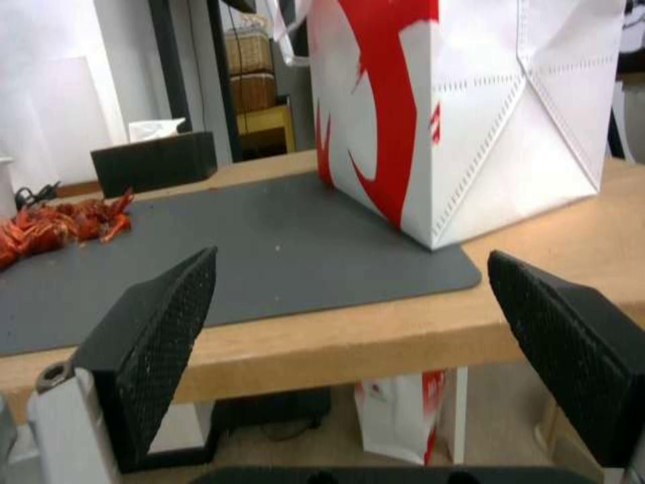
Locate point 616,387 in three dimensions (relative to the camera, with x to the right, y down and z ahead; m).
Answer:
(0.063, 0.023, 0.070)

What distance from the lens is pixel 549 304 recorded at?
0.291ft

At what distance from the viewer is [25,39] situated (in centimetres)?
77.3

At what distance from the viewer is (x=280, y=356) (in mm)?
201

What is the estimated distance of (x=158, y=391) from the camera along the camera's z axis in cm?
8.5

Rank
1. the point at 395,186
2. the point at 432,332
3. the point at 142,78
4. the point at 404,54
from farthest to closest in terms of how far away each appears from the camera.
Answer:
the point at 142,78 > the point at 395,186 > the point at 404,54 > the point at 432,332

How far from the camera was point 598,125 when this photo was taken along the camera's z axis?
0.999 ft

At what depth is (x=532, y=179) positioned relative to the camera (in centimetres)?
29.3

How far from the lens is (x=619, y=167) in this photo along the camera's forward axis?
0.378 meters

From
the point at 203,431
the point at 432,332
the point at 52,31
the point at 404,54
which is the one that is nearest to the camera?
the point at 432,332

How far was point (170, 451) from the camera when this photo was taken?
3.734ft

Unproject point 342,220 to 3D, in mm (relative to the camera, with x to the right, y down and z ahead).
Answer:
(21, -22, 360)

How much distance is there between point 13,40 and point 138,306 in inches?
41.21

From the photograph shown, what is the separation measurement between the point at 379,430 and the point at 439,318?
94.9 cm

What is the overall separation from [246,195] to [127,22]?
70.9cm

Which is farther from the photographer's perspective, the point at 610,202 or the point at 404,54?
the point at 610,202

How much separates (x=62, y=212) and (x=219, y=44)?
1.042m

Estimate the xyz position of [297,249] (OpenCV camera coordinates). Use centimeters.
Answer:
(-2.6, 0.2, 31.7)

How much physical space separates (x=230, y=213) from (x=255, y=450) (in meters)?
0.926

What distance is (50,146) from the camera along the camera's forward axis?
2.723ft

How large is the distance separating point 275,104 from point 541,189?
2.316 meters

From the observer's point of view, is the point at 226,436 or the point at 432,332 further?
the point at 226,436

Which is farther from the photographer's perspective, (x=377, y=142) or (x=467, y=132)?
(x=377, y=142)
